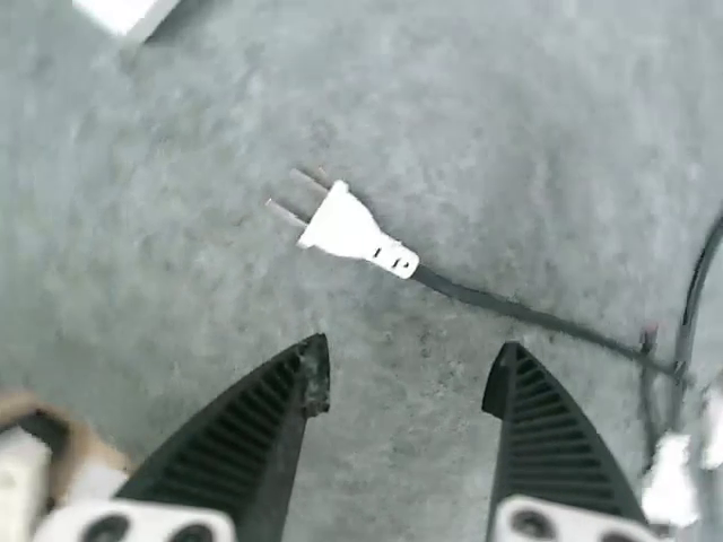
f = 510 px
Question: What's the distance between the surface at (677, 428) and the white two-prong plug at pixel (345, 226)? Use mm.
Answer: 173 mm

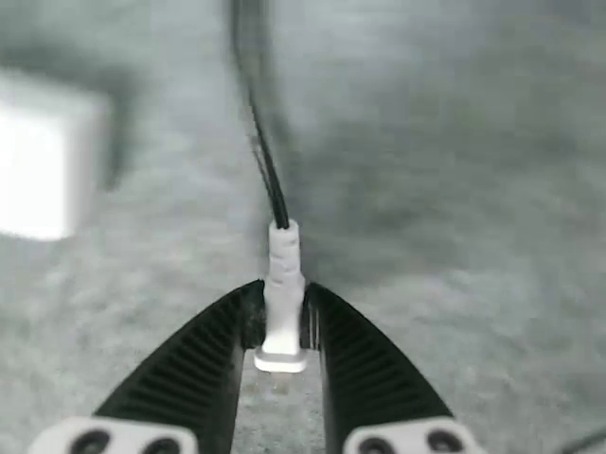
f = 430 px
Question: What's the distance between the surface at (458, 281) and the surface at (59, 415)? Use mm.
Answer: 159 mm

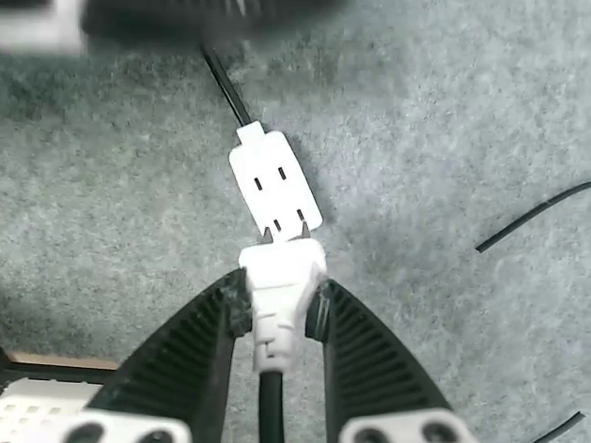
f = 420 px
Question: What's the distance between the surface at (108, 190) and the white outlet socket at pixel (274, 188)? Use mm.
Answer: 81 mm

